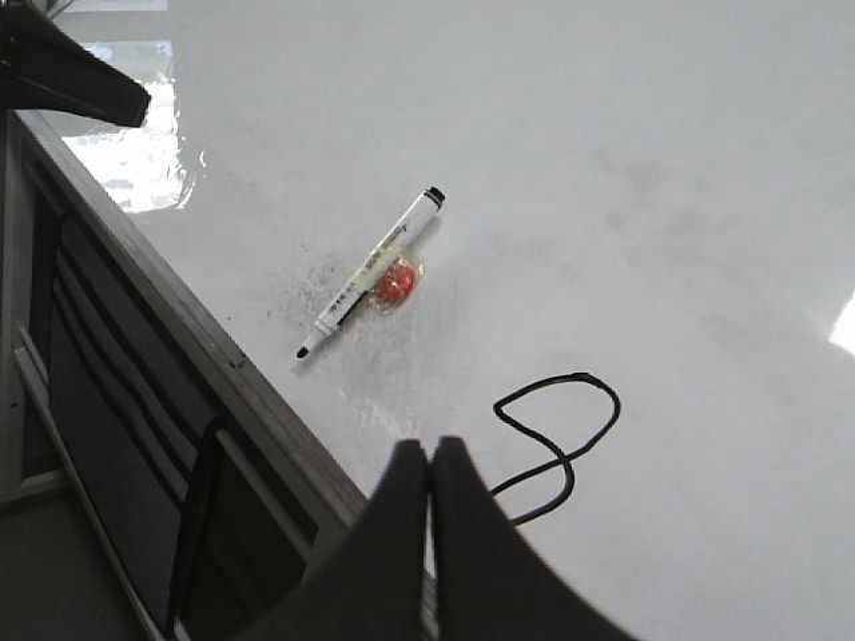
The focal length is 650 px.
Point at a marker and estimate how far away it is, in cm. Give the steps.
Position in the image: (422, 210)
Endpoints: (297, 357), (438, 191)
Apparent span = √((438 − 297)² + (357 − 191)²) = 218 px
Actual span ≈ 14.2 cm
Distance from the camera = focal length × actual span / apparent span = 650 × 14.2 / 218 = 42.3 cm
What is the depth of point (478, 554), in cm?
7.7
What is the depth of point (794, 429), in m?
0.302
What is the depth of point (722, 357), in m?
0.328
